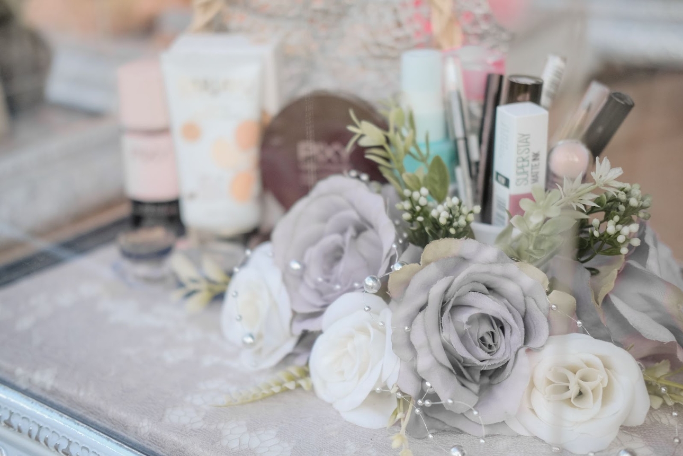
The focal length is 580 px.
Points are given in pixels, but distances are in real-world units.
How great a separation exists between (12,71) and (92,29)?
0.35ft

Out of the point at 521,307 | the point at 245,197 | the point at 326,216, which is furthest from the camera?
the point at 245,197

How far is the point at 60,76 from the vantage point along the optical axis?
73cm

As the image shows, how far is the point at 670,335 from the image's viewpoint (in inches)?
12.6

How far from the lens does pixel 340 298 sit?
14.0 inches

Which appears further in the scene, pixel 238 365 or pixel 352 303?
pixel 238 365

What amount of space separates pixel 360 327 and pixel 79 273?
1.10 ft

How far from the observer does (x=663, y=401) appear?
340 mm

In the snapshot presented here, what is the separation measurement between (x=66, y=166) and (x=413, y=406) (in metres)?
0.55

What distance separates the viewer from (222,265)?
515 mm

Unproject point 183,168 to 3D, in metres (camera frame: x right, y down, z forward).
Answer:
(-0.14, -0.05, 0.52)

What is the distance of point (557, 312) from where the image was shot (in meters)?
0.32

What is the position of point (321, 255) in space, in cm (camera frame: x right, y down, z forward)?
(-1, 2, 38)

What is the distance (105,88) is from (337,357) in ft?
1.82

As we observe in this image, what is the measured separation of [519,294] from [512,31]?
0.20 metres

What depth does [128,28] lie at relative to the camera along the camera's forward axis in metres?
0.67

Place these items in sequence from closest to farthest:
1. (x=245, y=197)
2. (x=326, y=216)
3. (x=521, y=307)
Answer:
1. (x=521, y=307)
2. (x=326, y=216)
3. (x=245, y=197)

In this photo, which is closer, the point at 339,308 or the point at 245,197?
the point at 339,308

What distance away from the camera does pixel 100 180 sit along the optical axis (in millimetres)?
713

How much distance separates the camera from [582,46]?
0.38 metres

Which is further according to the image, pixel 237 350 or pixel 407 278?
pixel 237 350

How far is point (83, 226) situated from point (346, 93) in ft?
1.20

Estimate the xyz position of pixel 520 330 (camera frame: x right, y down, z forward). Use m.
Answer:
(0.09, 0.05, 0.31)
